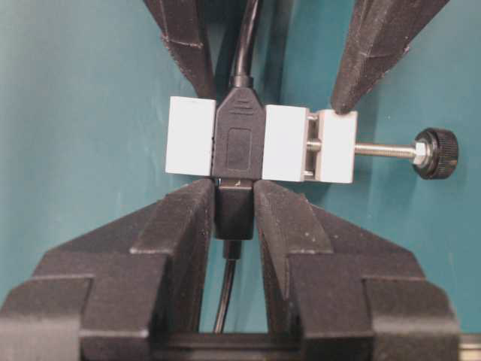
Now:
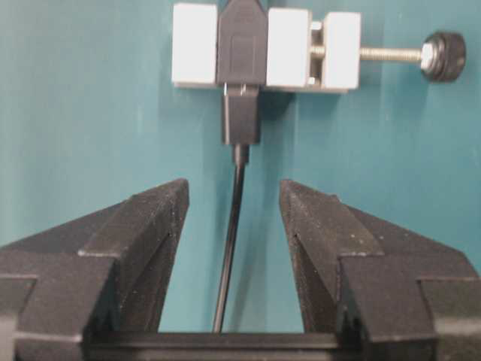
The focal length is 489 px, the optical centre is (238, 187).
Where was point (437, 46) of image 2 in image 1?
[430, 143]
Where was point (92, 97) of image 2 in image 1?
[80, 177]
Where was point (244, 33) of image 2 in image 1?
[241, 128]
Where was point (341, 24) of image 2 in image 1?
[337, 120]
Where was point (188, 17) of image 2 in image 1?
[185, 110]
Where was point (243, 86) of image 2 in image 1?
[238, 180]
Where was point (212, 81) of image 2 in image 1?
[207, 174]
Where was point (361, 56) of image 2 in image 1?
[356, 151]
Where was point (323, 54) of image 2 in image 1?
[318, 149]
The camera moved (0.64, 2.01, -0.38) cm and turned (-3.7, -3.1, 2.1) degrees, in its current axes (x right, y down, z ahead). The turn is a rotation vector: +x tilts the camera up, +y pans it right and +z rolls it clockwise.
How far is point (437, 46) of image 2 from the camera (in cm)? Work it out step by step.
Match in image 1: (430, 143)
Lens distortion: small
Without the rotation = (430, 143) rotated by (3.7, 3.1, -2.1) degrees = (461, 102)
Parallax in y = 102 - 46 = 56 px
Pixels from centre = 102 - 187 = -85 px
Depth = (focal length * move down - pixels from centre * move ahead) / parallax = (489 * 2.01 - (-85) * (-0.38)) / 56 = (982.89 - 32.3) / 56 = 950.59 / 56 = 17.0 cm
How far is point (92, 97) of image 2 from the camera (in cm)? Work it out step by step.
Match in image 1: (80, 177)
Lens distortion: small
Without the rotation = (80, 177) rotated by (3.7, 3.1, -2.1) degrees = (107, 151)
Parallax in y = 151 - 97 = 54 px
Pixels from centre = 151 - 187 = -36 px
Depth = (focal length * move down - pixels from centre * move ahead) / parallax = (489 * 2.01 - (-36) * (-0.38)) / 54 = (982.89 - 13.68) / 54 = 969.21 / 54 = 17.9 cm
